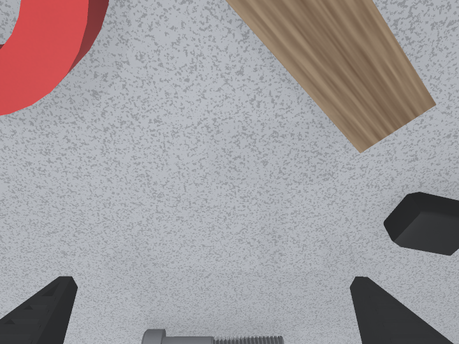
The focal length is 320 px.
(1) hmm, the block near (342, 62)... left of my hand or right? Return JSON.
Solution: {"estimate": "right"}
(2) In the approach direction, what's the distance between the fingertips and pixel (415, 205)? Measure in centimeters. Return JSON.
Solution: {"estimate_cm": 5}
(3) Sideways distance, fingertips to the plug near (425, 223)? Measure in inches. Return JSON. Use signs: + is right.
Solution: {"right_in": 4}
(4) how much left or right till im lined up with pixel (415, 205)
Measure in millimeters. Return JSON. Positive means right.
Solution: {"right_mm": 104}
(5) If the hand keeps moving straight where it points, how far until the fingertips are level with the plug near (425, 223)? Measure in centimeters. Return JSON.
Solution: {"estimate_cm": 4}
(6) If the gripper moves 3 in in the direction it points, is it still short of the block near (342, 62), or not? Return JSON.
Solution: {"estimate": false}
